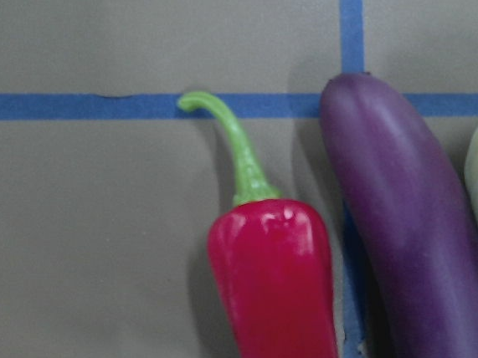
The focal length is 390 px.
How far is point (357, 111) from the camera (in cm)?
13.5
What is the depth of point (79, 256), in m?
0.155
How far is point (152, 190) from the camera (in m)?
0.156
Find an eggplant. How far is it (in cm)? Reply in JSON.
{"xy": [407, 223], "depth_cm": 13.3}
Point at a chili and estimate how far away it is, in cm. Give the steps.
Pixel: (273, 282)
Edge pixels: (207, 244), (321, 220)
Span in pixels = sqrt((321 - 207)^2 + (244 - 220)^2) = 116 px
True span ≈ 4.1 cm
Distance = focal length * true span / span in pixels = 390 * 4.1 / 116 = 13.8 cm
